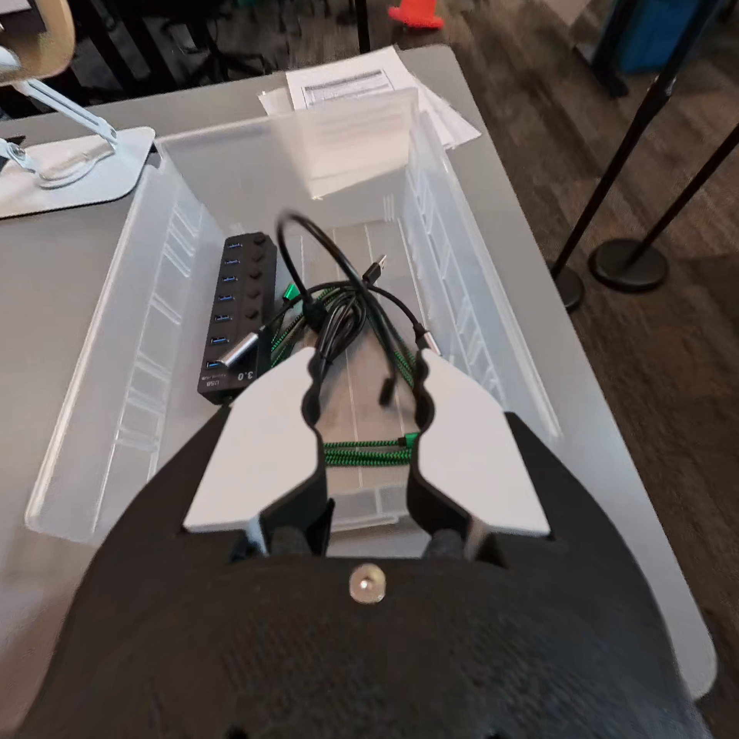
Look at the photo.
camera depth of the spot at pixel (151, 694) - 3.9 cm.
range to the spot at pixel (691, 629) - 16.3 cm.
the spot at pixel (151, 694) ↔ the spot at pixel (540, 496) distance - 7.3 cm.
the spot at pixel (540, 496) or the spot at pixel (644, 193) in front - The spot at pixel (540, 496).
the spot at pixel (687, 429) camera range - 87.5 cm.
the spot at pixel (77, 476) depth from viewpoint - 14.2 cm.
